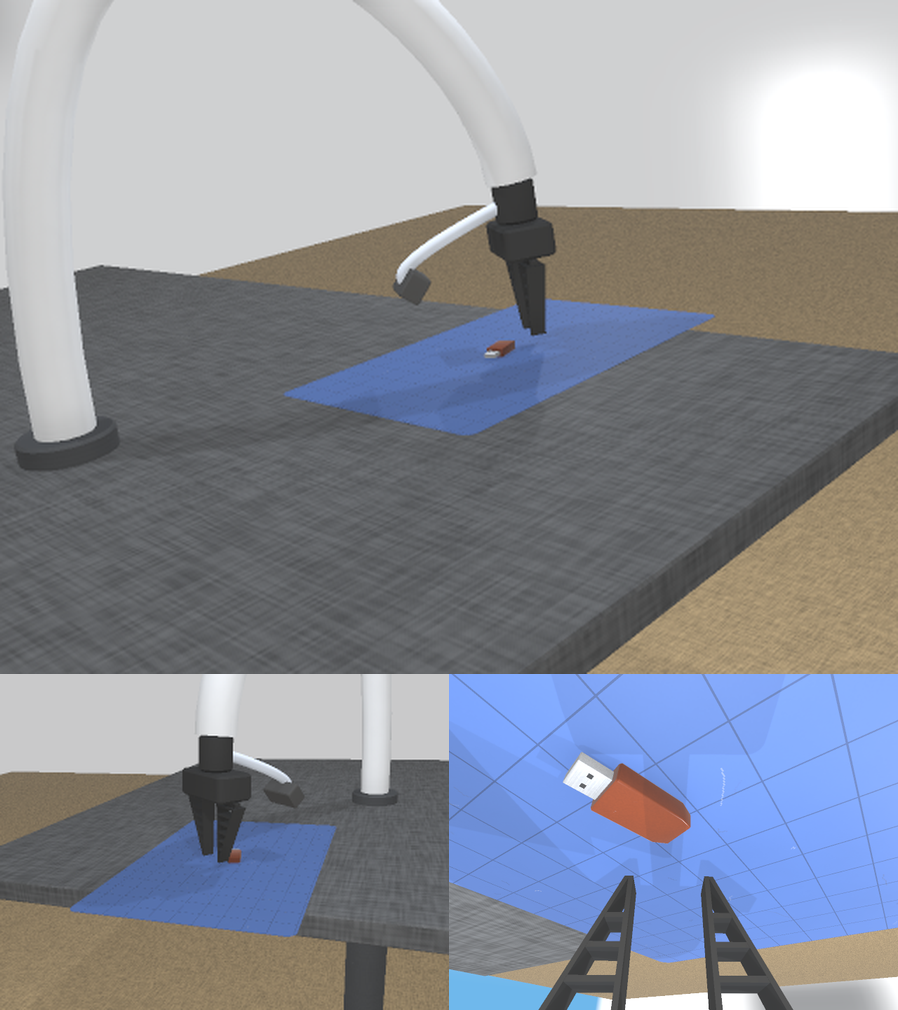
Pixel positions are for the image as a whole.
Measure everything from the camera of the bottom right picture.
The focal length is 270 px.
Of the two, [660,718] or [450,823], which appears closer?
[660,718]

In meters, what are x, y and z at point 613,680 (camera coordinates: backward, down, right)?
(-0.071, -0.042, -0.016)

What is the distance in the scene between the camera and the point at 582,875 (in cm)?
15.2

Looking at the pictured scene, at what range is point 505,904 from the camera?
0.187 meters

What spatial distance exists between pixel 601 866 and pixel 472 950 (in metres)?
0.239

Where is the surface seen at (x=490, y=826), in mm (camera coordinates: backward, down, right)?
(-120, -7, -81)

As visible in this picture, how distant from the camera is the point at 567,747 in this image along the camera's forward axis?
0.087 meters

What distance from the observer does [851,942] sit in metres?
2.381

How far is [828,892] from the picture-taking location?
161 mm

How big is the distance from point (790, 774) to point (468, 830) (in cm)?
13.6

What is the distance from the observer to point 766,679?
70mm

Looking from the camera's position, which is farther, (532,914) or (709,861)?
(532,914)

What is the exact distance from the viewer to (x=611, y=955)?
0.352 feet

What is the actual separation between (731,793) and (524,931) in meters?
0.216

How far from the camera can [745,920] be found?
7.79 inches

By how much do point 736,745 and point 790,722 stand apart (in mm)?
16

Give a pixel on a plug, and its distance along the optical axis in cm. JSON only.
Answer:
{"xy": [629, 799], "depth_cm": 9.2}

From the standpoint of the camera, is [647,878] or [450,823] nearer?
[450,823]
